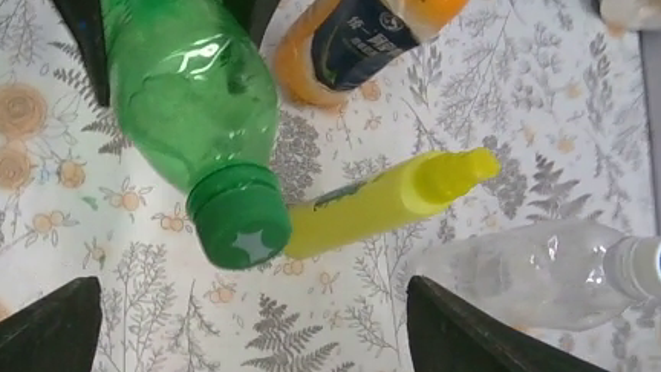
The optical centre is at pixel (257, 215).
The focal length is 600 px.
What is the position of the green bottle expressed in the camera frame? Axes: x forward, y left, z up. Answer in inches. (8.0, 0.9, 1.6)
